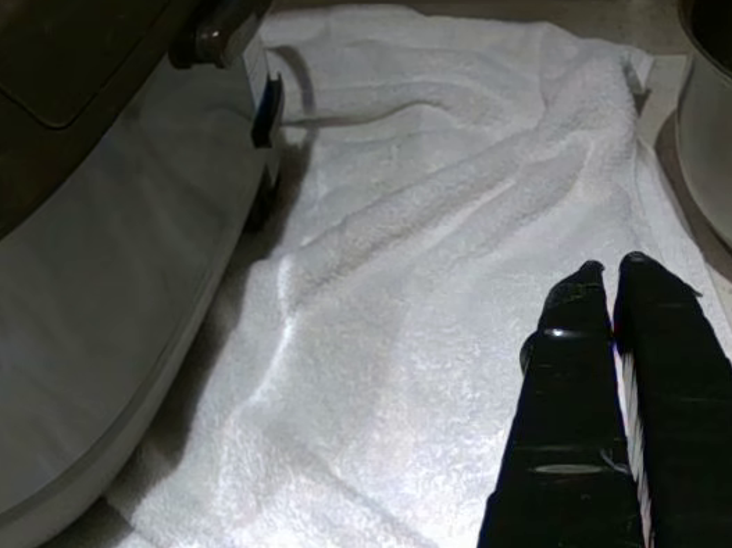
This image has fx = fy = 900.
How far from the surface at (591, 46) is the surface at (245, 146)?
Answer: I get 10.5 in.
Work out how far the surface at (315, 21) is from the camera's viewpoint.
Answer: 25.5 in.
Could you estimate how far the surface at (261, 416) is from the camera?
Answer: Its depth is about 15.7 in.
